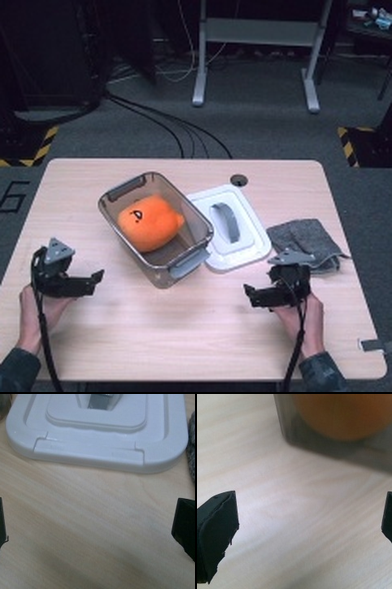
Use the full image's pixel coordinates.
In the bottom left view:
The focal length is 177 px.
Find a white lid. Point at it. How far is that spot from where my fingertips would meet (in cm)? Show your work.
Where the fingertips would meet: at (86, 501), depth ≈ 11.2 cm
White lid: at (96, 431), depth ≈ 16.9 cm
Forward = object depth − fingertip depth = 16.9 − 11.2 = 5.7 cm
Right of the fingertips ≈ 1.4 cm
Down from the fingertips ≈ -6.4 cm
Straight-line distance = √(forward² + right² + down²) = √(5.7² + 1.4² + (-6.4)²) = 8.7 cm
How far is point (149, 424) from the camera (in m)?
0.17
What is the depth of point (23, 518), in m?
0.14
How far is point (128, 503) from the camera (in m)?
0.14
